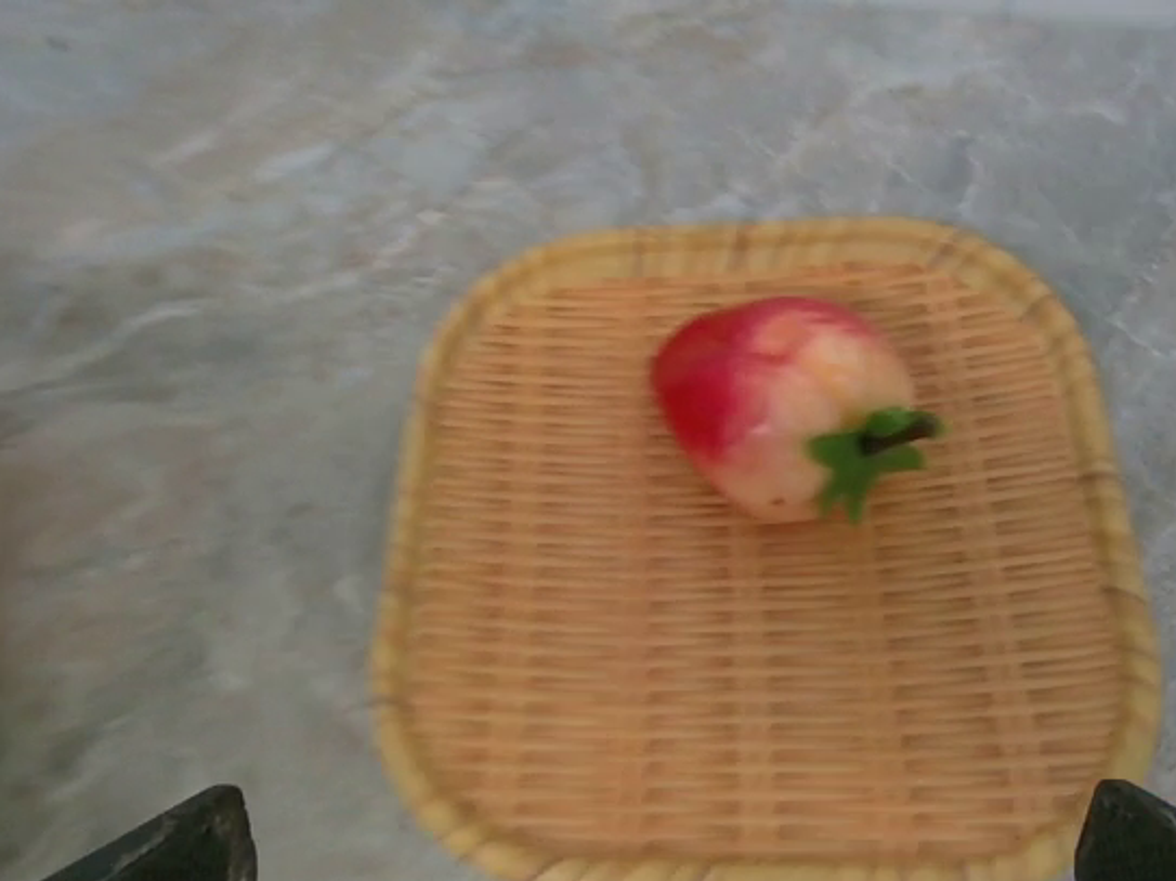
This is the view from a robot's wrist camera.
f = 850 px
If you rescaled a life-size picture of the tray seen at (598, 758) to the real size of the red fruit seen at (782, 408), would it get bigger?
No
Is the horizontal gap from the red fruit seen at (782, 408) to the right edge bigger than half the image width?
No
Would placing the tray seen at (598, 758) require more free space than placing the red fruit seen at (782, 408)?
Yes
